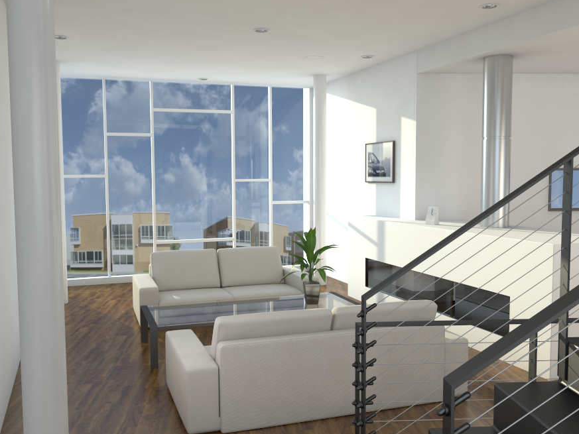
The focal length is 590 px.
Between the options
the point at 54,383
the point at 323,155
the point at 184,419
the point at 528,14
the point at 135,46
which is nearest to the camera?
the point at 54,383

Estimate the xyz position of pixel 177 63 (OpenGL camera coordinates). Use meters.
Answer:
(-1.13, 1.54, -5.88)

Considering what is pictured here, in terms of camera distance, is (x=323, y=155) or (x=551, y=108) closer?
(x=551, y=108)

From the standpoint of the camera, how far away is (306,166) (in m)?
7.80

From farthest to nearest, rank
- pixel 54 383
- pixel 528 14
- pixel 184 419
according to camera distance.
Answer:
pixel 528 14 → pixel 184 419 → pixel 54 383

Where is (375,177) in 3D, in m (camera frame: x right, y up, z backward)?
(0.90, 0.42, -6.20)

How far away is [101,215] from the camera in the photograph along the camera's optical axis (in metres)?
6.90

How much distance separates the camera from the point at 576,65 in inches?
204

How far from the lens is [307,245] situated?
4.48 m

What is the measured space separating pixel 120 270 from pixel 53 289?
17.1 ft

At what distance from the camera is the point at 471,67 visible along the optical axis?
5176 mm

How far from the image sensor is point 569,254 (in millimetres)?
2135

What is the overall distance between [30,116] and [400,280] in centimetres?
395

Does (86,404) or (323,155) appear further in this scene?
(323,155)

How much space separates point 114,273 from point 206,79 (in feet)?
8.40

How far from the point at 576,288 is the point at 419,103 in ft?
14.5

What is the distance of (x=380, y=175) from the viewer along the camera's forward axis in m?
6.09

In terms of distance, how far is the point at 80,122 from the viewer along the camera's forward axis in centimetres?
675

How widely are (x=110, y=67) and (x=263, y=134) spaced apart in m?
2.19

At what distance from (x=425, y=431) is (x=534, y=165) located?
3.49 m

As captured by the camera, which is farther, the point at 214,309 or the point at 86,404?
the point at 214,309

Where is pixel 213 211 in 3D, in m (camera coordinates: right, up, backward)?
(-0.96, 0.08, -7.38)

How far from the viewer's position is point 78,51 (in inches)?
207
